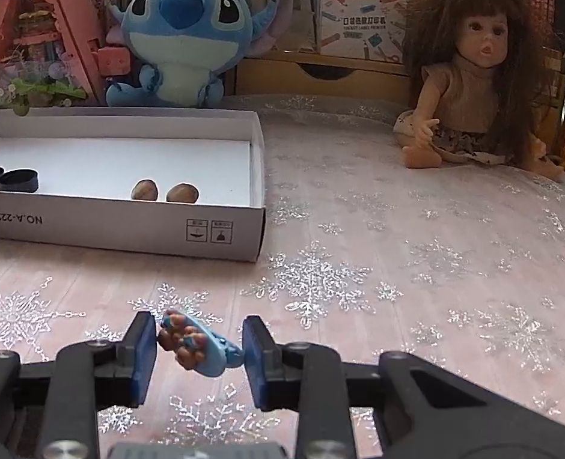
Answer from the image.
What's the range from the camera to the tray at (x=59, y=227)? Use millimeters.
244 mm
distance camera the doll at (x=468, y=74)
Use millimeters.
464 mm
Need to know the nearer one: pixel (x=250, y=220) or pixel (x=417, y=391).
Pixel (x=417, y=391)
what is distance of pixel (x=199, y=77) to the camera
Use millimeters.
461 mm
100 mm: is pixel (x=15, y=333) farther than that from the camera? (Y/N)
Y
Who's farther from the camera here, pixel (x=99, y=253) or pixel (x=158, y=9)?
Pixel (x=158, y=9)
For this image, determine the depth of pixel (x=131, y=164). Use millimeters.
375 mm
